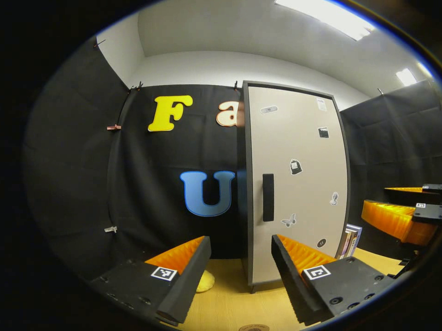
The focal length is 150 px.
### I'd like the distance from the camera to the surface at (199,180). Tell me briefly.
About 864 mm from the camera.

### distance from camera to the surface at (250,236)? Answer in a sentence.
The surface at (250,236) sits about 381 mm away.

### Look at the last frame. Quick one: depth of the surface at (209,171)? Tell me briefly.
880 mm from the camera.

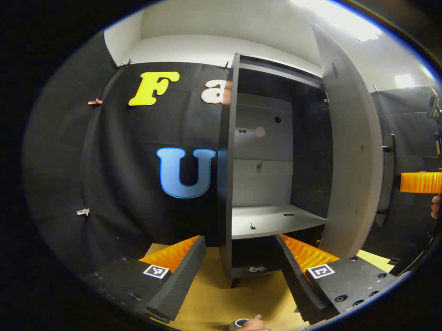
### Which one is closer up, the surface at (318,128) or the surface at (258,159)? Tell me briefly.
Should be the surface at (318,128).

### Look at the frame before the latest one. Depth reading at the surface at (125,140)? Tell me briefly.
813 mm, roughly.

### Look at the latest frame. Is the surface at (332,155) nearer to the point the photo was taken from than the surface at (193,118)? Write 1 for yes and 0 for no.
1

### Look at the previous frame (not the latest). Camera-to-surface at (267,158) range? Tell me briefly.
Maybe 405 mm.

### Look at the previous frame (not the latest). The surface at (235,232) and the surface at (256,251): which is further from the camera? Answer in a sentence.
The surface at (235,232) is more distant.

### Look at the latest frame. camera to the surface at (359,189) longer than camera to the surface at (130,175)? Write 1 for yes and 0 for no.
0

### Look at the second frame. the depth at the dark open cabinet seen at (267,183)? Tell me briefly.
655 mm, roughly.

